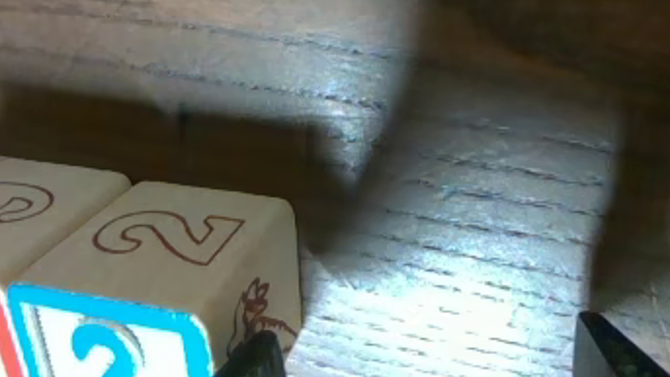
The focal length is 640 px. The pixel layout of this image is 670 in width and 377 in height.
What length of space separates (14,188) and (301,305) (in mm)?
51

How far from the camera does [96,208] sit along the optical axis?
4.15 inches

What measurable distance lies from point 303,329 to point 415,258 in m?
0.027

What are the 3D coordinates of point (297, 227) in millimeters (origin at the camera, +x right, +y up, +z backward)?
(-6, -6, -109)

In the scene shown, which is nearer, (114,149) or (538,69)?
(538,69)

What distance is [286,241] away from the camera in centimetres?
10.6

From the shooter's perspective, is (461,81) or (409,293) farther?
(409,293)

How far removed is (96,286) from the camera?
3.45 inches

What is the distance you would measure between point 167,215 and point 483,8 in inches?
2.24

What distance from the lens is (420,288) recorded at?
0.107 metres

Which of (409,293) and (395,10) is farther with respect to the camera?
(409,293)

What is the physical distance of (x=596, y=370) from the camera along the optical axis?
82 mm

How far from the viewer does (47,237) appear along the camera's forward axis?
0.318 feet

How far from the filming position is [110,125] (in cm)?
11.1

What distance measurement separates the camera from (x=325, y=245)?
0.358 ft

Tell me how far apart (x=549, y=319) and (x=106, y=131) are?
0.081m

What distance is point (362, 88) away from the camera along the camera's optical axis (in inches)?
3.68

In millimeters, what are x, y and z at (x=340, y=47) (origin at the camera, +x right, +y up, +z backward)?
(1, 20, -92)

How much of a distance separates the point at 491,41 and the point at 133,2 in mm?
54

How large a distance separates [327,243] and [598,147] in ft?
0.154

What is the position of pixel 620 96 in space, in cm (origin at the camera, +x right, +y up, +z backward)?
(3.9, 1.2, -8.2)
